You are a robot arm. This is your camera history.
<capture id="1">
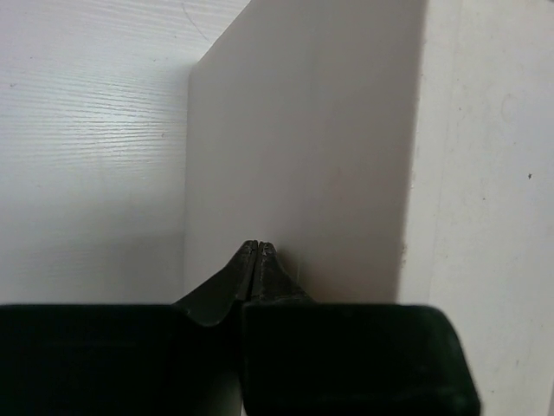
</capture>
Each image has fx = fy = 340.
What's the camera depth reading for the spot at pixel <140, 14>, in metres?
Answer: The camera is 0.298 m from the spot at pixel <140, 14>.
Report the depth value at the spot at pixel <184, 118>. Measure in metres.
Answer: It's roughly 0.325 m from the lens.
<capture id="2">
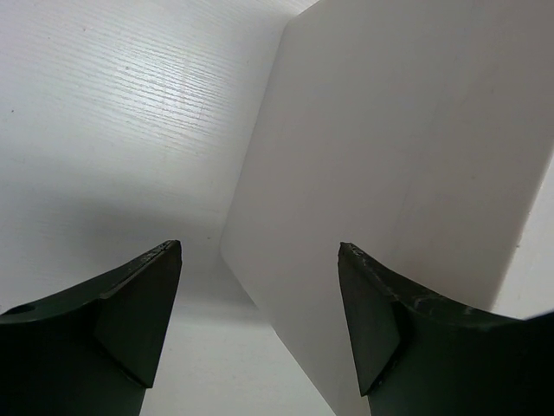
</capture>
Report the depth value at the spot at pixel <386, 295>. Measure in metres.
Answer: It's about 0.087 m away.
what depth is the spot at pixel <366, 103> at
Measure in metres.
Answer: Estimated at 0.179 m.
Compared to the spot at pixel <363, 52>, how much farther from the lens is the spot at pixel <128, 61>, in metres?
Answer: Close to 0.096 m.
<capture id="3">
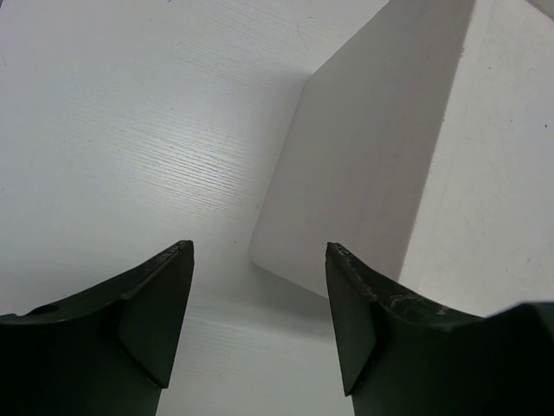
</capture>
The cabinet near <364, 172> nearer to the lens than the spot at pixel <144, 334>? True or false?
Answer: false
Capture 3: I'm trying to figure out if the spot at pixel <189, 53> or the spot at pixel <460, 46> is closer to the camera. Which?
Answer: Going with the spot at pixel <460, 46>.
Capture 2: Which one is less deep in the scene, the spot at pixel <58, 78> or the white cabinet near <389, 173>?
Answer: The white cabinet near <389, 173> is closer.
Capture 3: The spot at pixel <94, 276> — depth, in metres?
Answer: 0.373 m or so.
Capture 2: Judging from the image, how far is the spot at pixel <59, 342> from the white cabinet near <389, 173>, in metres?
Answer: I'd say 0.136 m.
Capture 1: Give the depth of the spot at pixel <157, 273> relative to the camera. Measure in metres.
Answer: I'd estimate 0.334 m.
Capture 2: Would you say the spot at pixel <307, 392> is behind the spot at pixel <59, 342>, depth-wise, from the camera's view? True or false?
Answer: true
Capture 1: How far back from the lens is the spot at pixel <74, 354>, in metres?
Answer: It's about 0.031 m away.
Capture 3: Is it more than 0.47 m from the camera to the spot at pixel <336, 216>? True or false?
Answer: false
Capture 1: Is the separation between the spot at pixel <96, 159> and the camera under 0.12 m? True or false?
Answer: false
